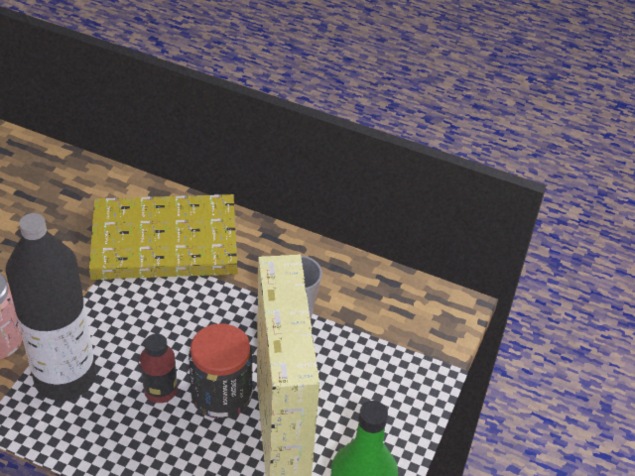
Taking depth into account, what's the distance between the jar at pixel (220, 371) and the box at pixel (286, 368)?
1. 0.10 m 2. 0.15 m 3. 0.21 m
Answer: 3
The box at pixel (286, 368) vs the bottle at pixel (158, 369), which is nearer the lens?
1. the bottle 2. the box
Answer: 2
Determine whether the jar at pixel (220, 371) is positioned at a distance of less than 2 m from the camera.
1. No 2. Yes
Answer: 2
